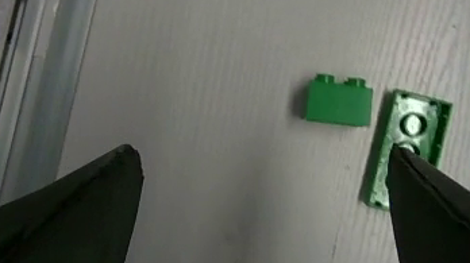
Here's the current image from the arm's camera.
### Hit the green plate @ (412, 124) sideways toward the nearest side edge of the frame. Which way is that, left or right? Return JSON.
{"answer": "right"}

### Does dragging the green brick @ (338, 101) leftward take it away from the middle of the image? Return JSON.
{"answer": "no"}

